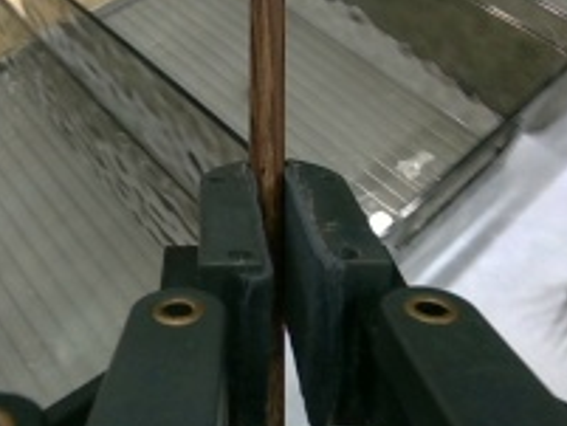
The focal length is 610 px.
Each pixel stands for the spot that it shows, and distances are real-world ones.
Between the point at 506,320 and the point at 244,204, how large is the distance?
0.791ft

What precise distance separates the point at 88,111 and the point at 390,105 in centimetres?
18.1

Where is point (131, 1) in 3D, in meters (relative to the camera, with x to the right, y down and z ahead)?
(-0.103, -0.143, 0.397)

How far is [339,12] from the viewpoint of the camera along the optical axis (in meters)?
0.380

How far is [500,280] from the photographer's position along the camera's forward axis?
31.0 centimetres

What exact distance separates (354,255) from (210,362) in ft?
0.082

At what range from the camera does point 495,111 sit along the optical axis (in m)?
0.339

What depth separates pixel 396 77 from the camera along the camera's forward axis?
14.87 inches

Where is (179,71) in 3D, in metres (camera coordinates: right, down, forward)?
(-0.064, -0.086, 0.364)

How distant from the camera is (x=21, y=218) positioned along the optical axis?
11.71 inches

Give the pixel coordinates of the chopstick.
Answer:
(269, 43)

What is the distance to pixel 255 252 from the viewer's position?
7.9 centimetres

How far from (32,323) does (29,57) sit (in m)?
0.131

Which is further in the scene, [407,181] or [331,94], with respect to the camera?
[331,94]

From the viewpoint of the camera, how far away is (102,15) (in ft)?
1.270

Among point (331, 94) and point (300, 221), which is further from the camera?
point (331, 94)

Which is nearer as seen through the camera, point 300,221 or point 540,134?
point 300,221

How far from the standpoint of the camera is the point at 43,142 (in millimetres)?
324
